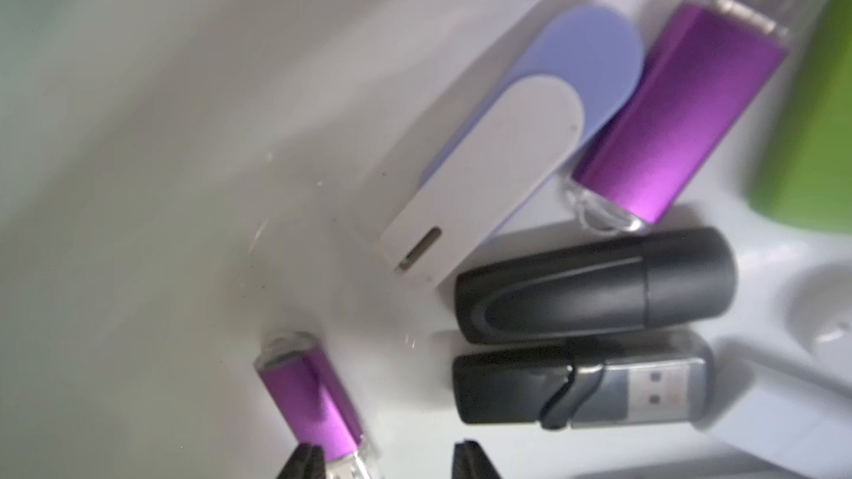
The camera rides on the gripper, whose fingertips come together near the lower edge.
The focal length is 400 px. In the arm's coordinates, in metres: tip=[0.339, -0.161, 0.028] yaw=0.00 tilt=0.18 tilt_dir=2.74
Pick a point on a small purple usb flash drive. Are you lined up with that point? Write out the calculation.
Small purple usb flash drive: at (313, 408)
Spot straight below the gripper: (403, 397)
Gap right in the picture ≈ -0.026 m
Gap up in the picture ≈ -0.003 m
Picture right, in the arm's axes = (cos(yaw), sin(yaw)) = (cos(0.00), sin(0.00)) = (1.000, 0.000)
Picture up, in the arm's axes = (-sin(yaw), cos(yaw)) = (0.000, 1.000)
Move = gap right × picture right + gap up × picture up = -0.026 × (1.000, 0.000) + (-0.003) × (0.000, 1.000) = (-0.026, -0.003) m
Goal = tip + move = (0.339, -0.161) + (-0.026, -0.003) = (0.313, -0.164) m
Distance to move = √((-0.026)² + (-0.003)²) = 0.026 m
Lined up (within 0.02 m)? 0.026 ≥ 0.02, so no
